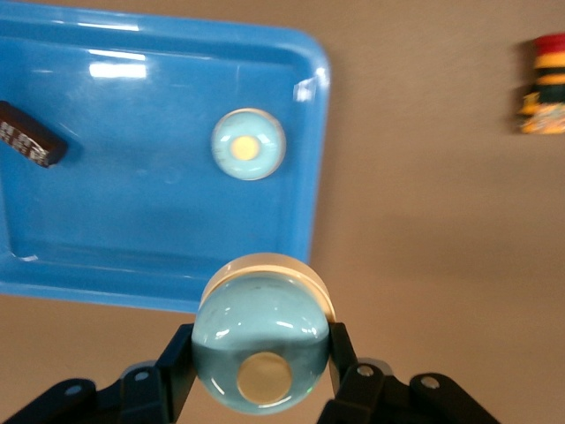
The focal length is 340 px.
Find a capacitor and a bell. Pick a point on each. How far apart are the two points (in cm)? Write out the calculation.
Capacitor: at (31, 134), depth ≈ 29.3 cm
Bell: at (248, 144), depth ≈ 27.4 cm
Gap across the image ≈ 19.1 cm
Depth gap = 29.3 - 27.4 = 1.9 cm
Total distance = sqrt(gap across the image^2 + depth gap^2) = sqrt(19.1^2 + 1.9^2) = 19.2 cm
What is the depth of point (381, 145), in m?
0.316
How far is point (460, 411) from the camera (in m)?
0.092
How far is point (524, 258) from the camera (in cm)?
34.5
